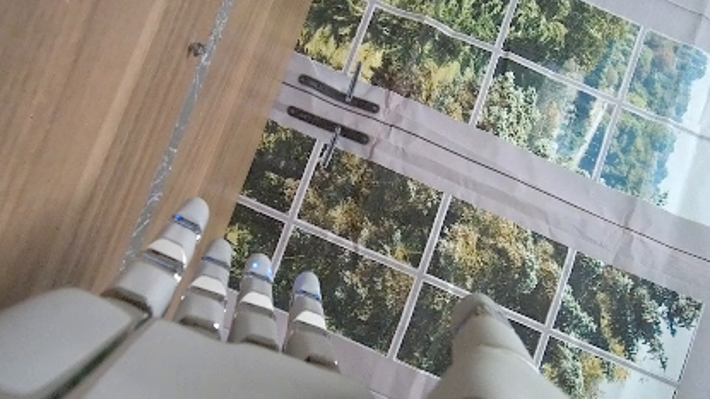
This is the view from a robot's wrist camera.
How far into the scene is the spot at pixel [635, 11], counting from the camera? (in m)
0.656
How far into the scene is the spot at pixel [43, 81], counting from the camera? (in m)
0.146
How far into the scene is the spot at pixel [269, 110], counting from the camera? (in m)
0.543
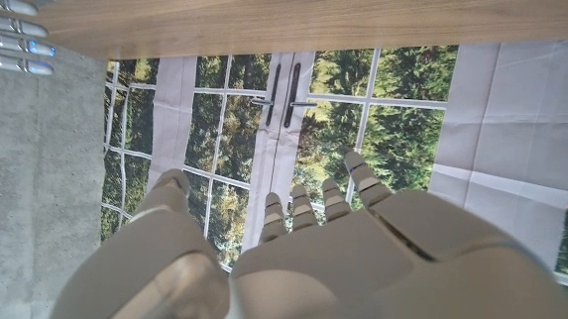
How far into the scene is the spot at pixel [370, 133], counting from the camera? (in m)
0.406
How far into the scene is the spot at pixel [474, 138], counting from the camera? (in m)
0.348
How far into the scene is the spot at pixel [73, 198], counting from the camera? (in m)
0.743
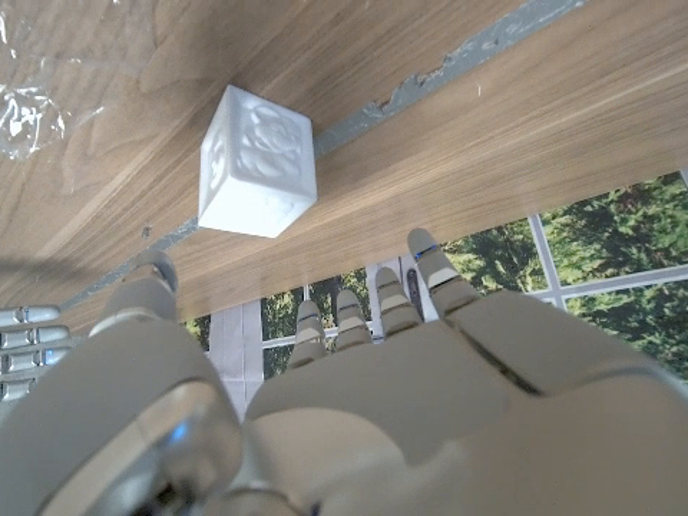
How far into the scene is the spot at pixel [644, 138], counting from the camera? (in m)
0.276
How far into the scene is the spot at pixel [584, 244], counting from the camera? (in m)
0.361
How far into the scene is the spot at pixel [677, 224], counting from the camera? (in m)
0.330
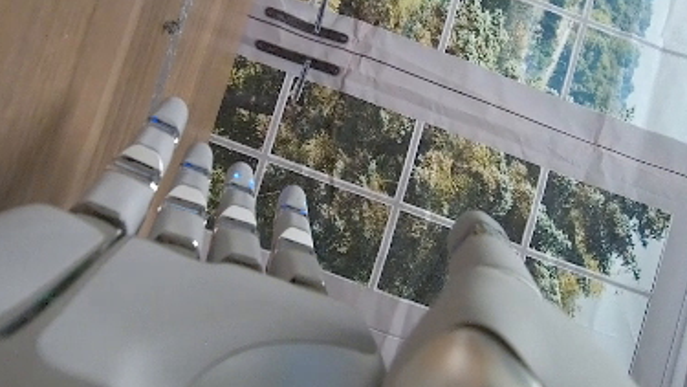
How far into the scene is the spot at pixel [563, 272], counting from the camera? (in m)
0.637
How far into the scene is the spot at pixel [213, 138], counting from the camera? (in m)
0.553
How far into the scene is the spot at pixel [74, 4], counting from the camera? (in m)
0.162
